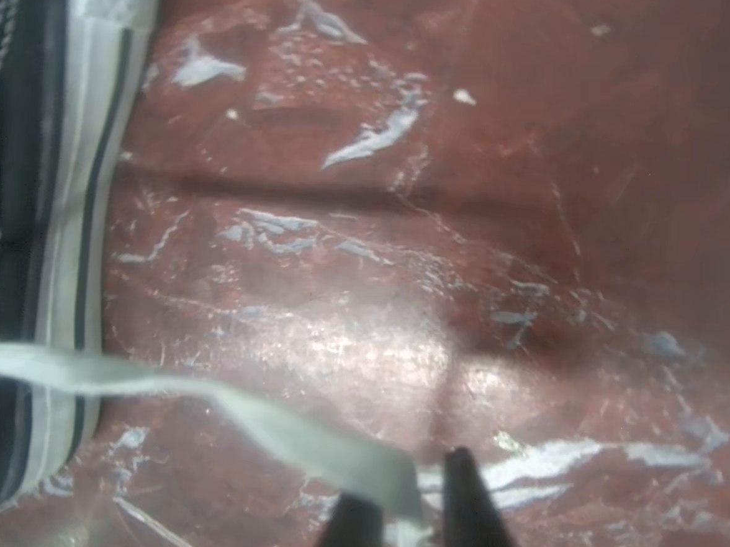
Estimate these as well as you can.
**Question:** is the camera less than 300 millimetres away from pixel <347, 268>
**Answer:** yes

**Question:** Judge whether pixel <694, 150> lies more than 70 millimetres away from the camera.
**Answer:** yes

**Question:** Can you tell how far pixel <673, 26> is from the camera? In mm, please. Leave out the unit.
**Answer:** 92

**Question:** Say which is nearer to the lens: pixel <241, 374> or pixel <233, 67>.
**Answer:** pixel <233, 67>

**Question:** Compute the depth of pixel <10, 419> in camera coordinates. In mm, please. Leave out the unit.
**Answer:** 161

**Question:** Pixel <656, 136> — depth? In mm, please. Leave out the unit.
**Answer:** 100

